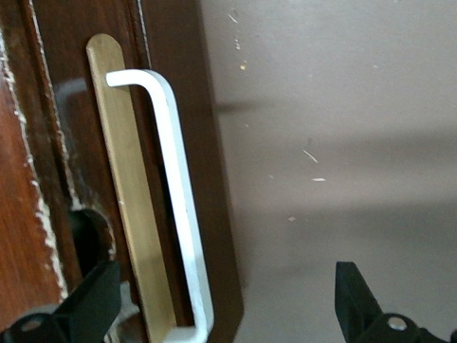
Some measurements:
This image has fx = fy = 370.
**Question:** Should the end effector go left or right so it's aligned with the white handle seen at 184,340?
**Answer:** left

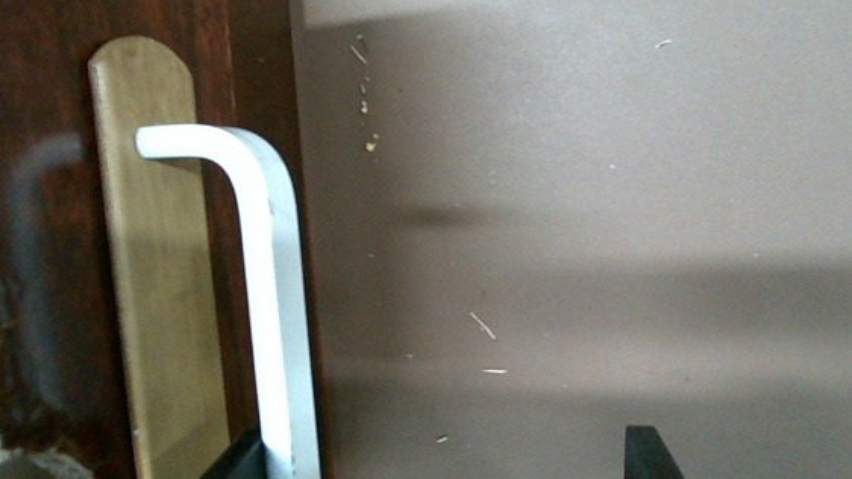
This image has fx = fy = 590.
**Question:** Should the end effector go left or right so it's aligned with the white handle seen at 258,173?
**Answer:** left

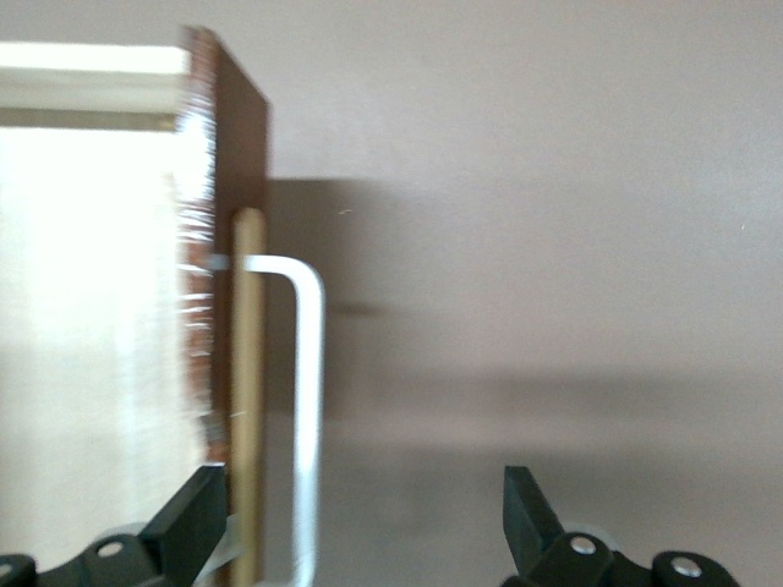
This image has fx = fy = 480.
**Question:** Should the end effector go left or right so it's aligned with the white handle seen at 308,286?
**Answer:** left

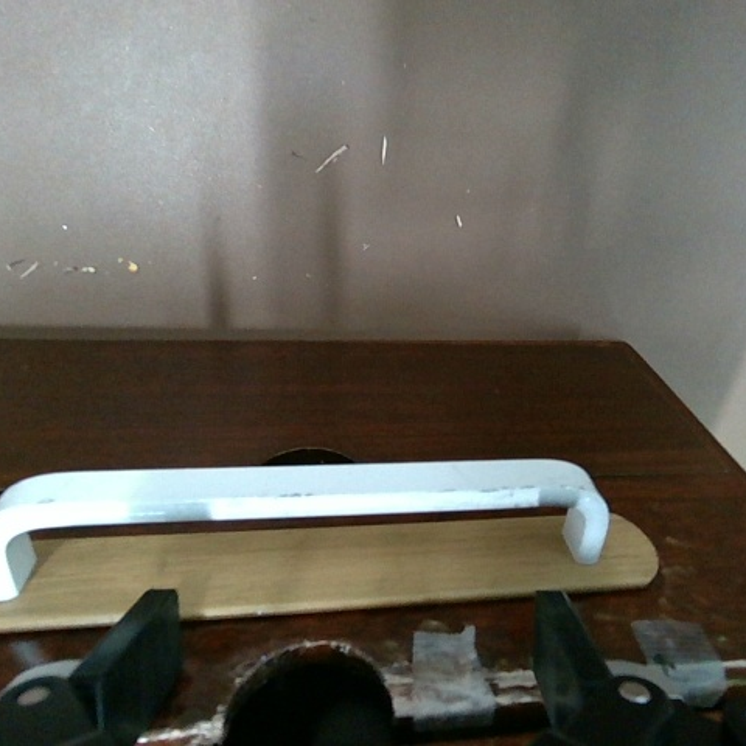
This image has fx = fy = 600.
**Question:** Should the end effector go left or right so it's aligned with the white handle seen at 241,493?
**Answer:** left

